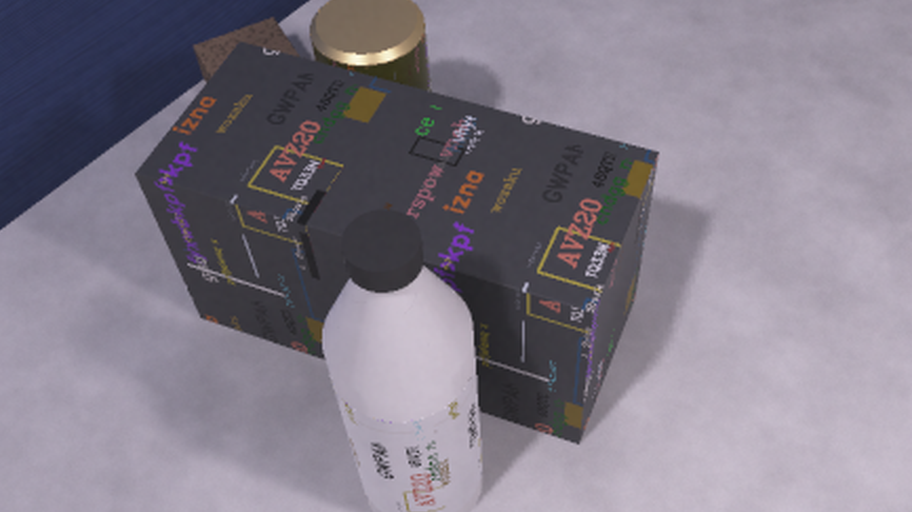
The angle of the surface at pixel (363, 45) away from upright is 88 deg.
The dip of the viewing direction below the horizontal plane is 52 deg.
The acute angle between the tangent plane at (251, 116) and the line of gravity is 90 deg.
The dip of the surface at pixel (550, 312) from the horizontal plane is 90 deg.
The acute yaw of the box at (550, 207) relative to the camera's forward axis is 64 deg.
